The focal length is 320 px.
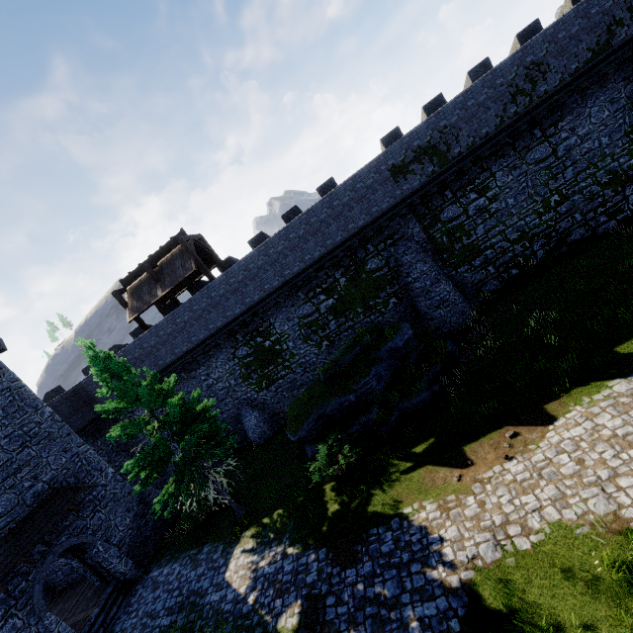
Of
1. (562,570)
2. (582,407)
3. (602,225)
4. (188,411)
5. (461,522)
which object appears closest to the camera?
(562,570)

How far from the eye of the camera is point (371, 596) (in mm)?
8664

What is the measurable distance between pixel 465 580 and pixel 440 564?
0.70 metres

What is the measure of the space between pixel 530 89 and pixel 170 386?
21873mm

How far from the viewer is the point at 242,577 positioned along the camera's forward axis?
39.7 ft

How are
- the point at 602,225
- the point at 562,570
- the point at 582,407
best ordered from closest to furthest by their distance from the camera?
the point at 562,570, the point at 582,407, the point at 602,225

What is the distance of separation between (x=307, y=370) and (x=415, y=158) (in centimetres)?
1387

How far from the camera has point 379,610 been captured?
8.27 m

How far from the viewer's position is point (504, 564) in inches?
299

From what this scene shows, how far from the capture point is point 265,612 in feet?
33.5

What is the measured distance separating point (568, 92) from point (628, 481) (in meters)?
17.3

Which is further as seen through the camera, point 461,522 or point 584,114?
point 584,114

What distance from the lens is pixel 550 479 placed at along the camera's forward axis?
8398mm

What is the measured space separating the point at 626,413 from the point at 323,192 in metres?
18.4

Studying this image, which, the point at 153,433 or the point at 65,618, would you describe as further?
the point at 65,618

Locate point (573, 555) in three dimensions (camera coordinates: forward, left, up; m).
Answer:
(6.98, -5.66, -5.27)

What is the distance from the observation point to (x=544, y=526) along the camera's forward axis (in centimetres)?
769

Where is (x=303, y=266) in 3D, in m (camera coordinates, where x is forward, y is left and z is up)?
(18.45, 0.78, 2.91)

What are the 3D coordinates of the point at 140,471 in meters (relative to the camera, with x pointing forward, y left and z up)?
(12.84, 7.12, -6.28)

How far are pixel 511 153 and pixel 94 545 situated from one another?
2947 centimetres

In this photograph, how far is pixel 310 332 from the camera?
20188 millimetres

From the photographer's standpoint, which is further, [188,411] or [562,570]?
[188,411]

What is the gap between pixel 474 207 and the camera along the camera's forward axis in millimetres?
17344
